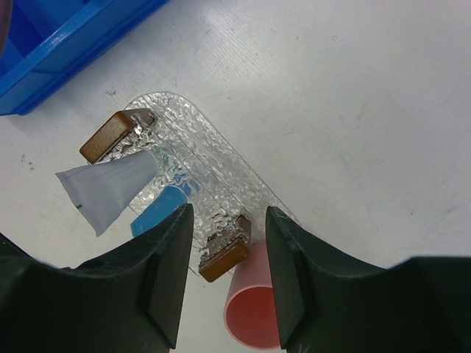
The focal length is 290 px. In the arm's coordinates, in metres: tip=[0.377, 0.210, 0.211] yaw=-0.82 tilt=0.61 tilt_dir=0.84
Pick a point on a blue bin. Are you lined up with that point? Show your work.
Blue bin: pixel (56, 36)
Where the gripper would land if lowered vertically: (241, 147)
Gap right in the picture ≈ -0.156 m
Gap up in the picture ≈ 0.107 m
Picture right, in the arm's axes = (cos(yaw), sin(yaw)) = (cos(-0.82), sin(-0.82)) = (0.682, -0.731)
Picture up, in the arm's axes = (-sin(yaw), cos(yaw)) = (0.731, 0.682)
Move = gap right × picture right + gap up × picture up = -0.156 × (0.682, -0.731) + 0.107 × (0.731, 0.682) = (-0.028, 0.187) m
New position = tip + move = (0.377, 0.210) + (-0.028, 0.187) = (0.349, 0.397) m
Length of the move = √((-0.028)² + 0.187²) = 0.189 m
Lined up (within 0.02 m)? 0.189 ≥ 0.02, so no
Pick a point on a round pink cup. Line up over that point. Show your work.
Round pink cup: pixel (251, 323)
Where the gripper would land if lowered vertically: (241, 147)
Gap right in the picture ≈ 0.016 m
Gap up in the picture ≈ -0.181 m
Picture right, in the arm's axes = (cos(yaw), sin(yaw)) = (cos(-0.82), sin(-0.82)) = (0.682, -0.731)
Picture up, in the arm's axes = (-sin(yaw), cos(yaw)) = (0.731, 0.682)
Move = gap right × picture right + gap up × picture up = 0.016 × (0.682, -0.731) + (-0.181) × (0.731, 0.682) = (-0.121, -0.135) m
New position = tip + move = (0.377, 0.210) + (-0.121, -0.135) = (0.256, 0.075) m
Length of the move = √((-0.121)² + (-0.135)²) = 0.181 m
Already lined up (within 0.02 m)? 0.181 ≥ 0.02, so no
